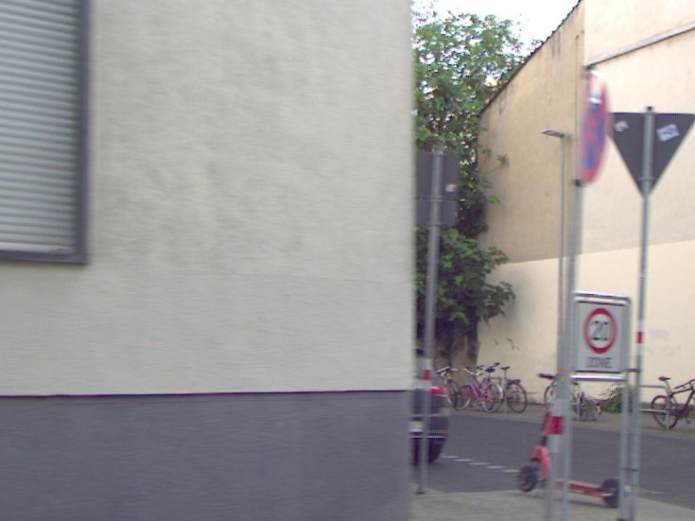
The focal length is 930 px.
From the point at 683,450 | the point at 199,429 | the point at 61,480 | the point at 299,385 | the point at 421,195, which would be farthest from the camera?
the point at 683,450

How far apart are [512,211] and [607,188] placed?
11.1ft

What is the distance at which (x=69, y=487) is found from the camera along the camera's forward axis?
575 cm

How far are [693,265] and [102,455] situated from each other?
15815mm

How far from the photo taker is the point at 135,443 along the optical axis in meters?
5.98

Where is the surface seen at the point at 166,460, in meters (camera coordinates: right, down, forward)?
(-1.18, 1.26, 6.05)

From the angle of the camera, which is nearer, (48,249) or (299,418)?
(48,249)

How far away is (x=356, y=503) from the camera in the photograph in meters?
6.70

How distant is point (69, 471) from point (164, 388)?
2.54ft

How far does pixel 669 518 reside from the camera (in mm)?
7781

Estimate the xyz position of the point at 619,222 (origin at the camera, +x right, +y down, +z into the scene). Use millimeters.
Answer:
(6108, -798, 20837)

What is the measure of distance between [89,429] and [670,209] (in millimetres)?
16388

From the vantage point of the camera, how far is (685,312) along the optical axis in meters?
19.1

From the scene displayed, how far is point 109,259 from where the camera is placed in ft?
19.6

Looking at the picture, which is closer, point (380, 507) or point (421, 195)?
point (380, 507)

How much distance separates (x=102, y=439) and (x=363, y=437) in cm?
195

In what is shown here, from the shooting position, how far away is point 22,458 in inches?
221

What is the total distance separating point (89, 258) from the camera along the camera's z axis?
5948mm

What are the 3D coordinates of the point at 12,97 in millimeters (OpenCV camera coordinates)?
(-2068, -955, 5948)

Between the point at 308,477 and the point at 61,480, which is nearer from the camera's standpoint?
the point at 61,480

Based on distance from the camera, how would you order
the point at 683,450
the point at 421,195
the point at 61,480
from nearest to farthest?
the point at 61,480
the point at 421,195
the point at 683,450

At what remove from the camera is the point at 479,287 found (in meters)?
23.5

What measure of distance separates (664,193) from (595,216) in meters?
2.06
